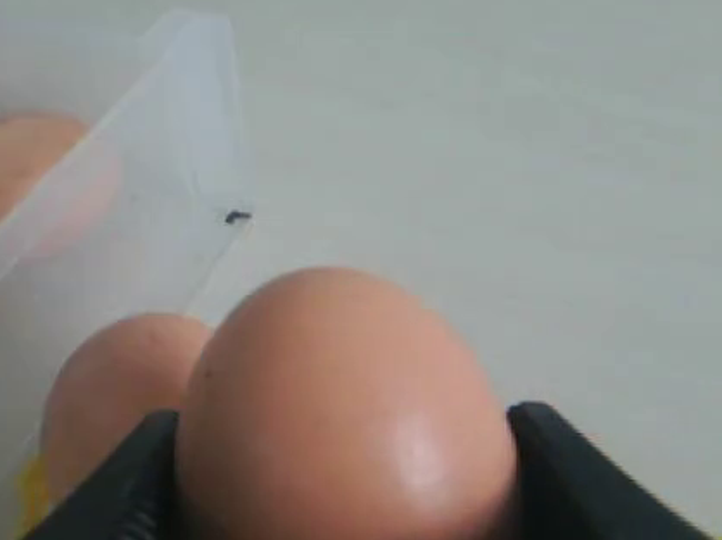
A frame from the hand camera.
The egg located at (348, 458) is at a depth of 0.09 metres.
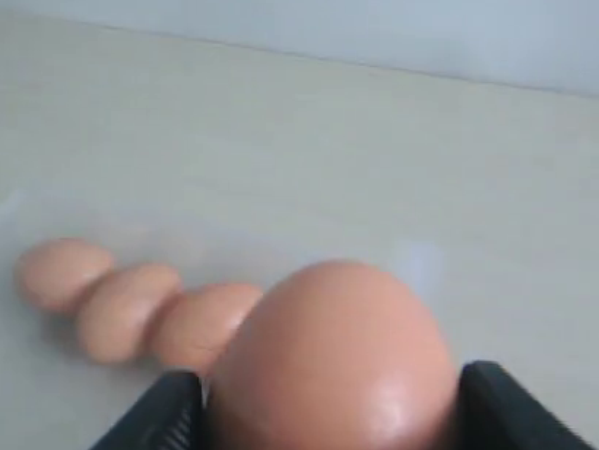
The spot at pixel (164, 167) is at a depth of 0.48 metres.
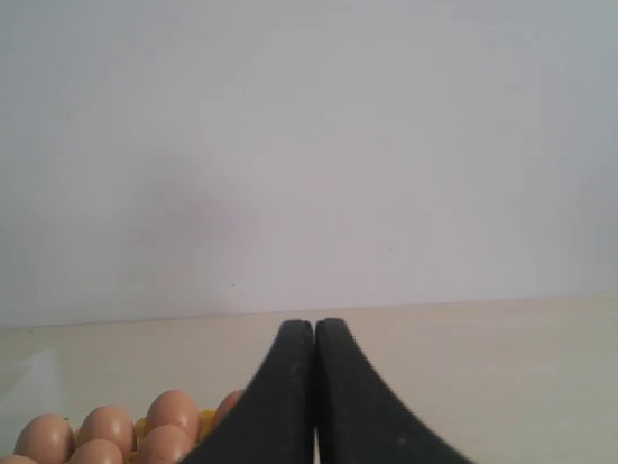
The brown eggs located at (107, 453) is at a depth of 0.37 metres.
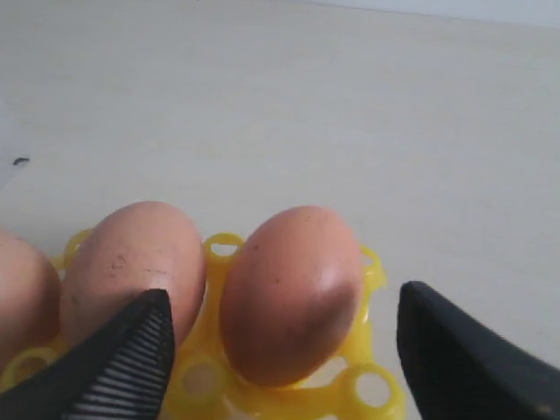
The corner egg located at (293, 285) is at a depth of 0.12 metres.
